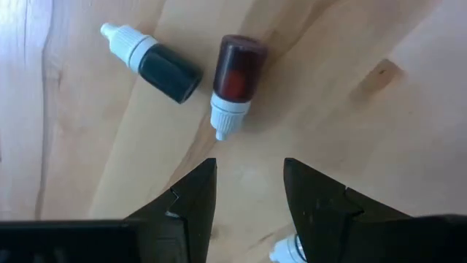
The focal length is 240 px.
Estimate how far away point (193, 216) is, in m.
0.062
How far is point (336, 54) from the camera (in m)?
0.095
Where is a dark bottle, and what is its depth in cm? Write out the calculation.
Position in the image: (172, 74)
Edges: (101, 27), (194, 89)
Apparent span = √((194 − 101)² + (89 − 27)²) = 112 px
True span ≈ 5.2 cm
Distance from the camera = focal length × true span ÷ apparent span = 240 × 5.2 ÷ 112 = 11.1 cm
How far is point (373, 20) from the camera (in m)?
0.086
